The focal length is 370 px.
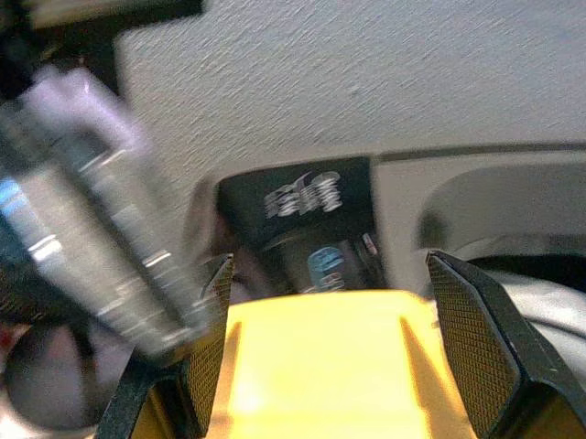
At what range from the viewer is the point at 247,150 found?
376 millimetres

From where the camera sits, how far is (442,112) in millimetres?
382

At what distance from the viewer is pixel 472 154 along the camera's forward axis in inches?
9.36

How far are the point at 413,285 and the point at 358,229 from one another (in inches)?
1.69

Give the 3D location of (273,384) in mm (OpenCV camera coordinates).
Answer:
(-6, 51, 109)

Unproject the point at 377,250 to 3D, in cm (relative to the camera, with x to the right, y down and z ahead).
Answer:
(4.0, 1.8, 17.9)

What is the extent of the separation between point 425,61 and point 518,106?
0.128 m

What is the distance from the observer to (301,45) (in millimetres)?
321

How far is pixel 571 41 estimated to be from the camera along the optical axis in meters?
0.355

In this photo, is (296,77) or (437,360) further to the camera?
(296,77)

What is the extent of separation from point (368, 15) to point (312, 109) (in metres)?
0.093

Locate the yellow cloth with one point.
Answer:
[321, 365]

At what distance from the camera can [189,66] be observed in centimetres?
31.8

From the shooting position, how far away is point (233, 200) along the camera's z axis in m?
0.217

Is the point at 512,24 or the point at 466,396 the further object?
the point at 512,24

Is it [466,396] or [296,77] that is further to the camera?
[296,77]

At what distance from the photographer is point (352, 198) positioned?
206 millimetres

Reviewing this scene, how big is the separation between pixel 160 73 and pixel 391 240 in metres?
0.251
